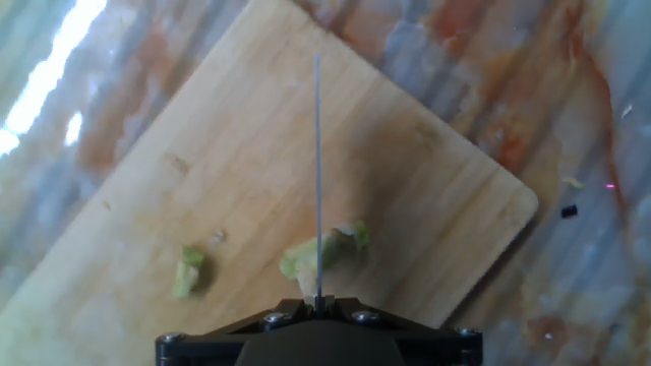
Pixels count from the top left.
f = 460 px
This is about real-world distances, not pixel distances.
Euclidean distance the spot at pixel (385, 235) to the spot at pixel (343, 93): 99 millimetres
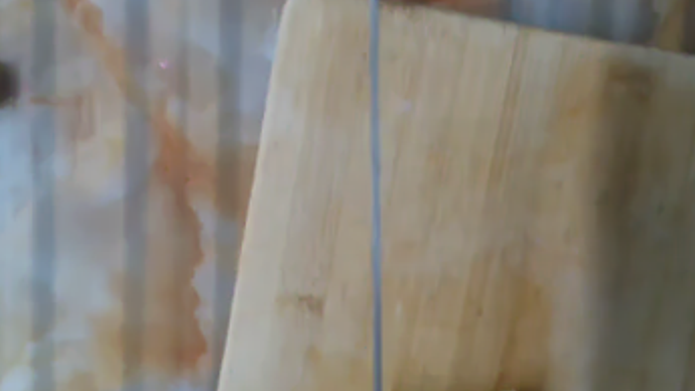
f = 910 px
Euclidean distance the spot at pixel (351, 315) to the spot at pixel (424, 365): 38 millimetres
